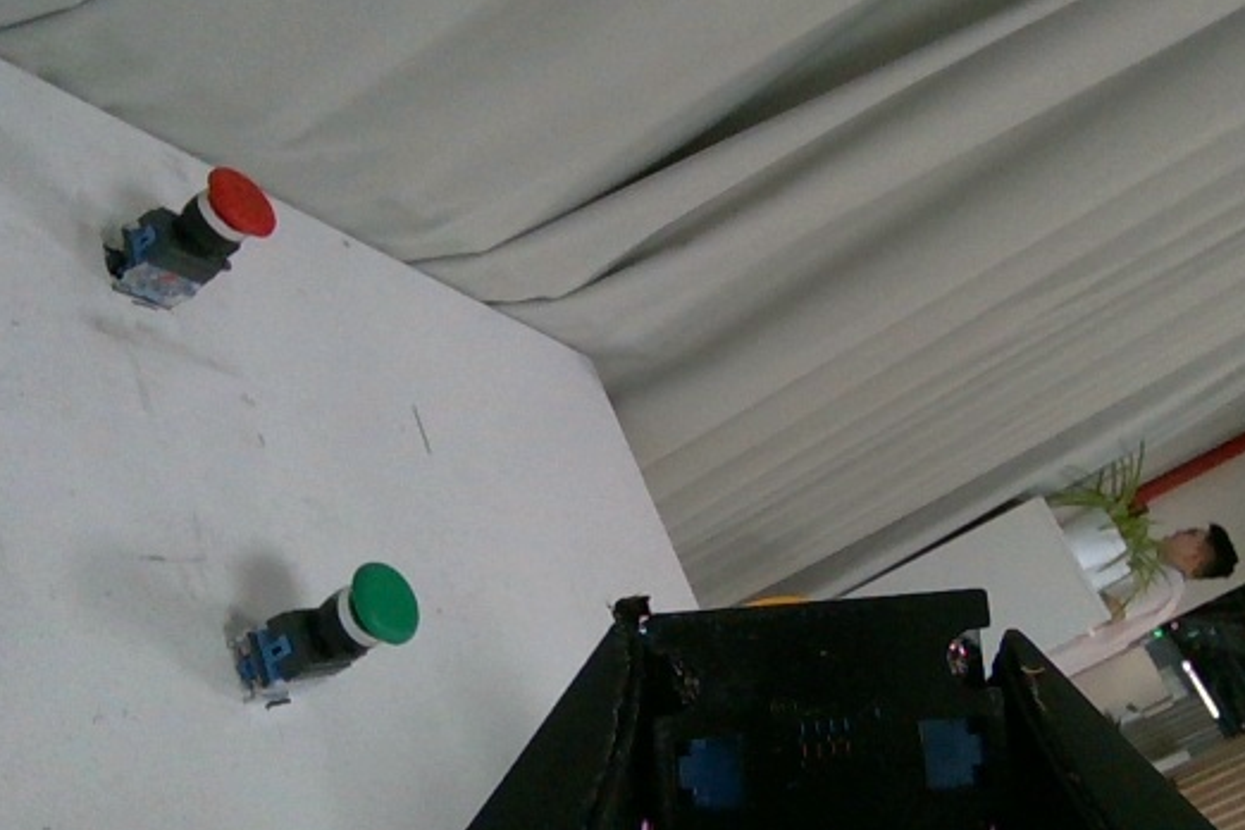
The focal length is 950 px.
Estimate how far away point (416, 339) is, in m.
0.719
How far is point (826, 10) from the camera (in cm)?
64.0
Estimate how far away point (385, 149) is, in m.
0.609
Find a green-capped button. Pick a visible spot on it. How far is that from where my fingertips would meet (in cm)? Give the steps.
Where the fingertips would meet: pixel (804, 624), depth ≈ 10.2 cm
Green-capped button: pixel (382, 602), depth ≈ 40.8 cm
Ahead = object depth - fingertip depth = 40.8 - 10.2 = 30.6 cm
Right of the fingertips ≈ -15.4 cm
Down from the fingertips ≈ 5.5 cm
Distance = √(ahead² + right² + down²) = √(30.6² + (-15.4)² + 5.5²) = 34.7 cm
